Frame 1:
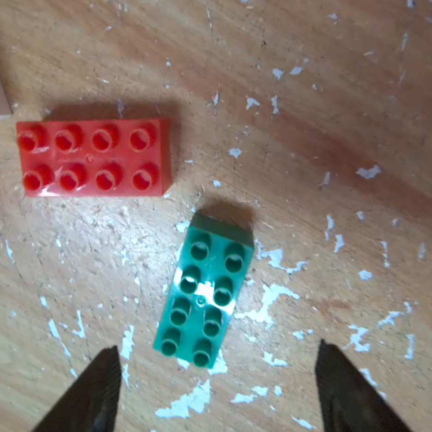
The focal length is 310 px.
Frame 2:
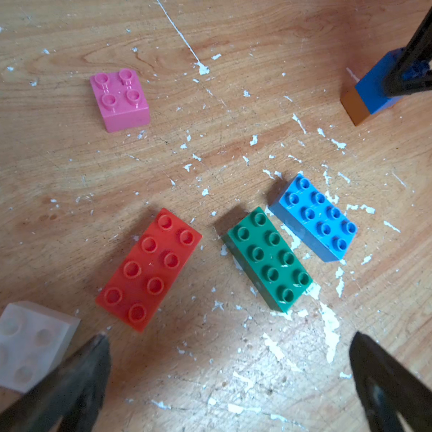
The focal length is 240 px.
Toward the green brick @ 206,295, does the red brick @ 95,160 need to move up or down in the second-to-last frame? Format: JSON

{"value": "down"}

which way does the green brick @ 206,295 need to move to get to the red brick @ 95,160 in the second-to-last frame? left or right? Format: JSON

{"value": "left"}

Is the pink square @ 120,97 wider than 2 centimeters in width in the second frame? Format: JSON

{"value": true}

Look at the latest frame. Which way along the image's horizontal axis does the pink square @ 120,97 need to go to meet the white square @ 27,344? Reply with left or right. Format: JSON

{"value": "left"}

